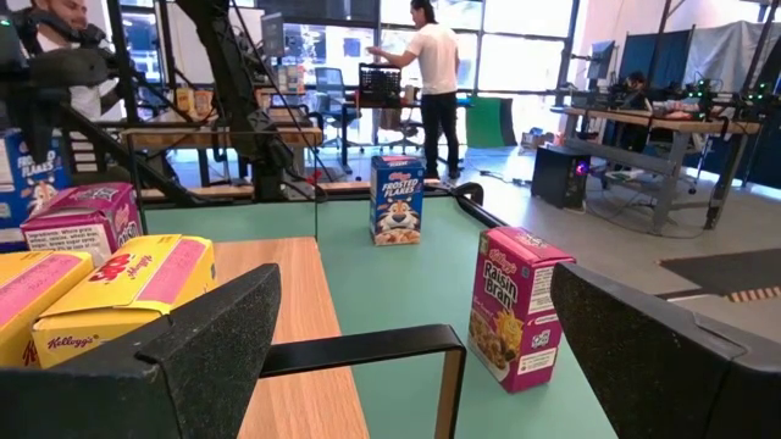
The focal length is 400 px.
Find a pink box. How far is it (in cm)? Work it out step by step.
Location: (514, 321)
Endpoints: (503, 387), (529, 234)
Apparent span = √((529 − 503)² + (387 − 234)²) = 155 px
Actual span ≈ 13.2 cm
Distance from the camera = focal length × actual span / apparent span = 400 × 13.2 / 155 = 34.1 cm
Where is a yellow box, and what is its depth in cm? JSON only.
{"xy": [155, 274], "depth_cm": 15.4}
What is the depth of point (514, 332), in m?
0.319
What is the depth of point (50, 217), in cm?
22.0
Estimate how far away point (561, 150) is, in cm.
353.6
